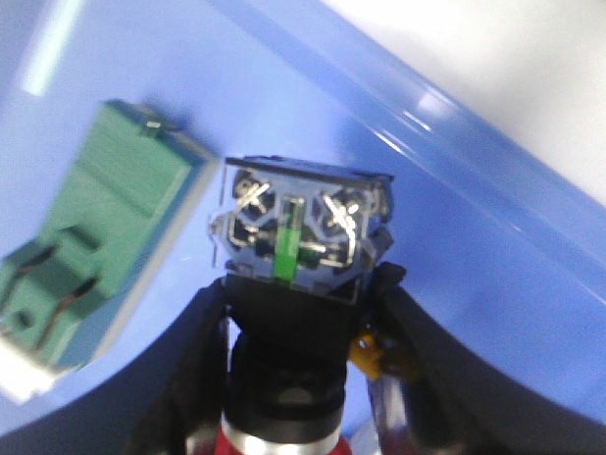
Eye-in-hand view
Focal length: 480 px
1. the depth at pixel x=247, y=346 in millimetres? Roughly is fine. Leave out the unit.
113
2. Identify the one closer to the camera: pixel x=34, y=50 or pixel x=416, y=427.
pixel x=416, y=427
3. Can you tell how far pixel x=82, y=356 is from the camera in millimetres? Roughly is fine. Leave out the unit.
213
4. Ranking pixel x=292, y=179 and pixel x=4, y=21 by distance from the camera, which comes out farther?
pixel x=4, y=21
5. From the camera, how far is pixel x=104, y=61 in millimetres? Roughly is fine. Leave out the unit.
206
